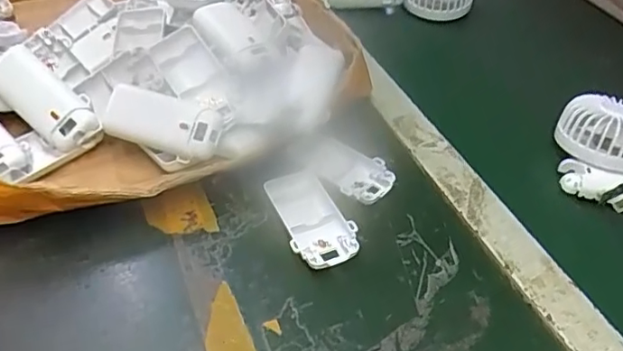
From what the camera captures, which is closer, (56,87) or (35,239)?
(35,239)

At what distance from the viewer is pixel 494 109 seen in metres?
0.768

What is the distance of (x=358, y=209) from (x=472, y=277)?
103 mm

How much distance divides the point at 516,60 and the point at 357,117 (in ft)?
1.058

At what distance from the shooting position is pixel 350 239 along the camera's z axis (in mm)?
424

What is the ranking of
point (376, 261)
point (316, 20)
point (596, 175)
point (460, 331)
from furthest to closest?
point (316, 20) > point (596, 175) > point (376, 261) > point (460, 331)

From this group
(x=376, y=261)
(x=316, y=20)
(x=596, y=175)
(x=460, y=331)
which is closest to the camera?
(x=460, y=331)

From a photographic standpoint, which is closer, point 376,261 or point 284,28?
point 376,261

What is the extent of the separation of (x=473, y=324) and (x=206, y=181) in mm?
234

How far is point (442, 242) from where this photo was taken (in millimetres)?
443

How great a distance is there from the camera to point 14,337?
14.46 inches

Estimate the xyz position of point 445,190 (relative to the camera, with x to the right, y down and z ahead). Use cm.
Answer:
(11.5, 1.3, 47.8)

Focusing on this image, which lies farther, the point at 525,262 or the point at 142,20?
the point at 142,20

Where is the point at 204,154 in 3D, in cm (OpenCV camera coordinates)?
(-8.6, -1.7, 45.2)

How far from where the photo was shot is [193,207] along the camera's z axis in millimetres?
451

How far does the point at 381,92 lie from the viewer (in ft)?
1.796

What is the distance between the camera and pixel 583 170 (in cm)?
49.3

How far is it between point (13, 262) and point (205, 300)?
0.143 metres

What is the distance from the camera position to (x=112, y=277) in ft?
1.330

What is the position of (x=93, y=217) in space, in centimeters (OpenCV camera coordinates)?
(-16.7, 3.2, 43.3)

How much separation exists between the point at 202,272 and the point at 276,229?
6.5 centimetres

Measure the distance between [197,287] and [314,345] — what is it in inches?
3.71

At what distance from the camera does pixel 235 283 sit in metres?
0.406
